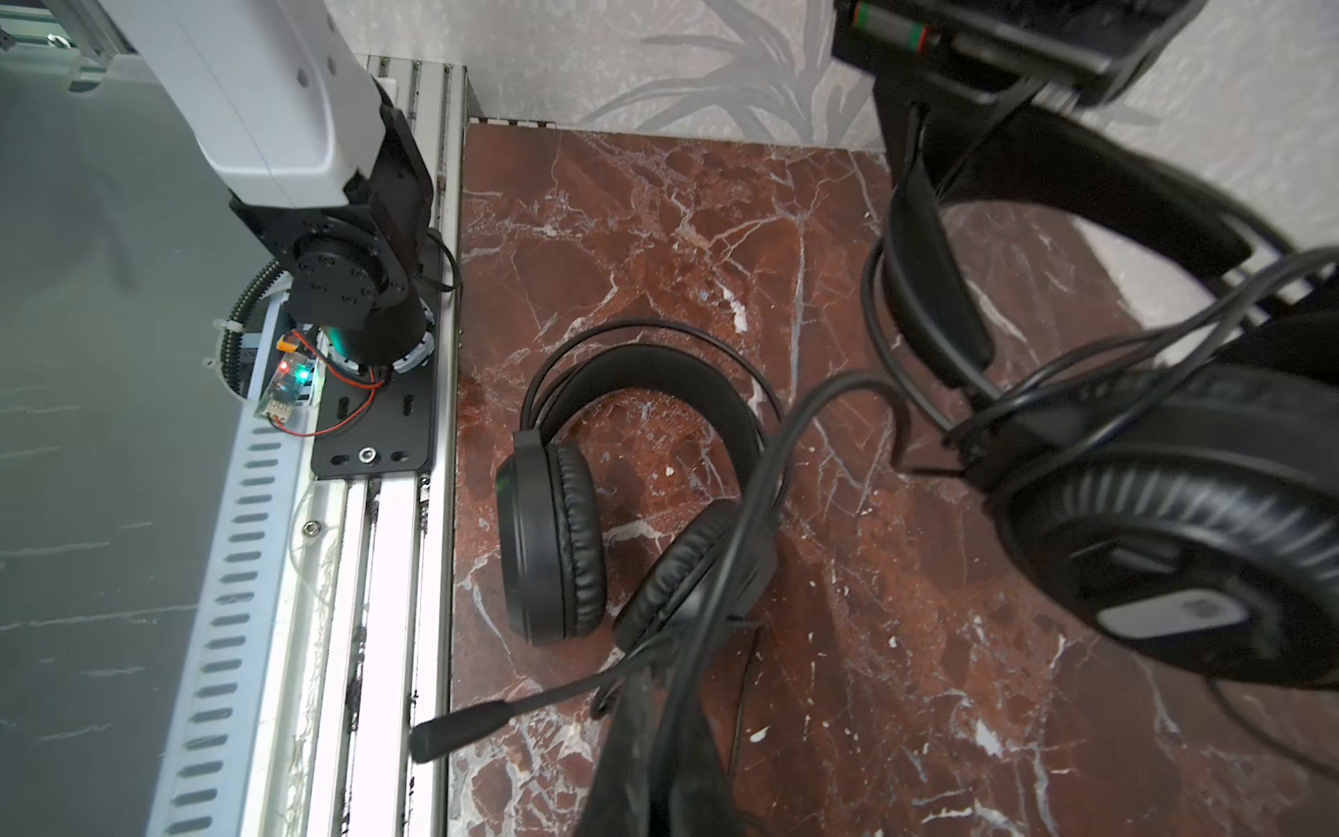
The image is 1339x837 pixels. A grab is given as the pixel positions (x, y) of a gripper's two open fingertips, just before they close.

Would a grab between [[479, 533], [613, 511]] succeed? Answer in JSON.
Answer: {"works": true}

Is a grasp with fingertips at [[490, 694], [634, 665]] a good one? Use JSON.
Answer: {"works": false, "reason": "misses"}

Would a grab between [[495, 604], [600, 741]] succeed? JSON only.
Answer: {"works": false, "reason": "slips"}

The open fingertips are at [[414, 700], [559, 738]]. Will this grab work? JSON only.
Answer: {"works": true}

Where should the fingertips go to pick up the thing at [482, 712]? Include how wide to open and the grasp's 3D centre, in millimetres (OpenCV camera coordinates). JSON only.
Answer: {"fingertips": [[497, 786], [508, 651]], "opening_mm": 36, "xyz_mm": [-48, 89, 153]}

